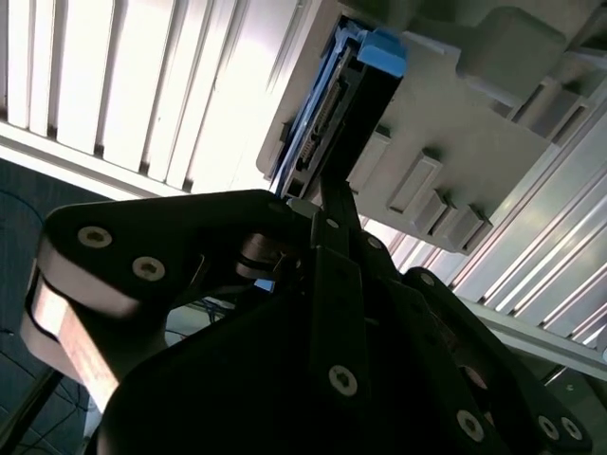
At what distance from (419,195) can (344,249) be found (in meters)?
0.216

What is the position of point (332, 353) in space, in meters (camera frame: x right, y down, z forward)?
(0.006, 0.024, 0.070)

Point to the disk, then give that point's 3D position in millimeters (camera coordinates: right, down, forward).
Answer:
(345, 108), at (16, -44, 142)

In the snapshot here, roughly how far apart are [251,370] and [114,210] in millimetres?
50

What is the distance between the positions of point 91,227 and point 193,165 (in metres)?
0.255

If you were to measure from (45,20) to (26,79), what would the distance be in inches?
2.00

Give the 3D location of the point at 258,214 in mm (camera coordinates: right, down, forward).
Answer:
(-13, -3, 110)

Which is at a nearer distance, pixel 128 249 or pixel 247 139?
pixel 128 249

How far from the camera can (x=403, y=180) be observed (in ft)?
1.013

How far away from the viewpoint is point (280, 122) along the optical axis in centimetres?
29.3

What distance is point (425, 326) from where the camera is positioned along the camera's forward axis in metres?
0.088

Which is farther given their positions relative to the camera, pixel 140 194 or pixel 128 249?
pixel 140 194

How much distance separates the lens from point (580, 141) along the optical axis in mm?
297

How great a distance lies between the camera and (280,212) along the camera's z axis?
0.116 m

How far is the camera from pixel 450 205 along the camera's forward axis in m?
0.304

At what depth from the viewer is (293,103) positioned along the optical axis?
0.285 m

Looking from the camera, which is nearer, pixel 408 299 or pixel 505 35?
pixel 408 299

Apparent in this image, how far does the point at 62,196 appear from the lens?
1301mm
